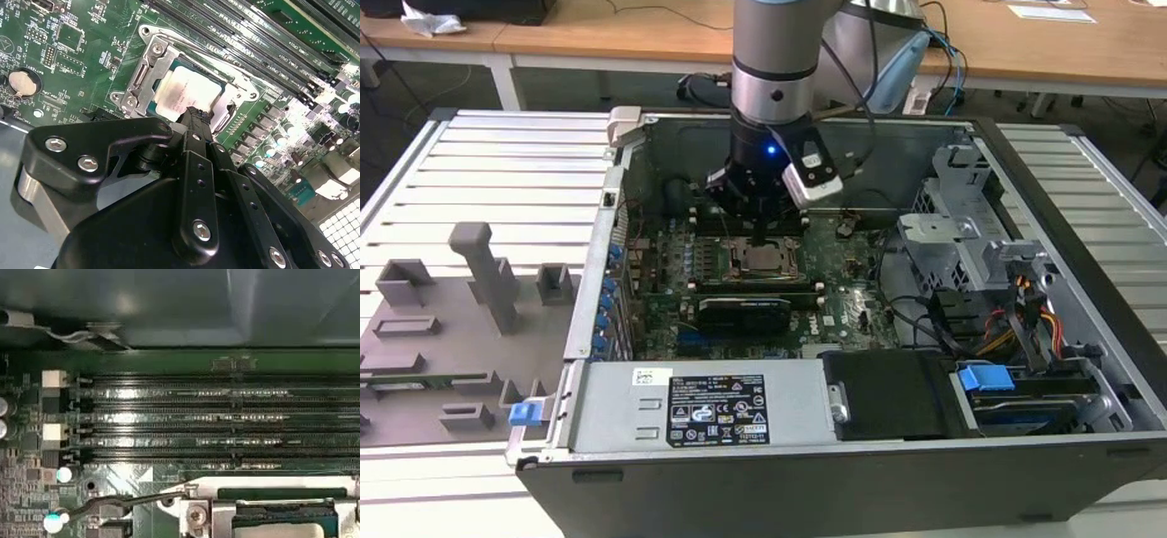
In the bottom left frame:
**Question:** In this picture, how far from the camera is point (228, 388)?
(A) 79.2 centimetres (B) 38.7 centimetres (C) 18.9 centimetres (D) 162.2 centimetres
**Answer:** C

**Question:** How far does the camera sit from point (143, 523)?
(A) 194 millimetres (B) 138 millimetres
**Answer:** A

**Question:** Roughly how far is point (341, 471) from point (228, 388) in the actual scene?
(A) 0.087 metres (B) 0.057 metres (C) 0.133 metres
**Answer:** B

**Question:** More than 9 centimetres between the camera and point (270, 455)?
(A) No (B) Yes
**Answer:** B

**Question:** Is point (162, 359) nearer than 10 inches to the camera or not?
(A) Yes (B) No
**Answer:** A

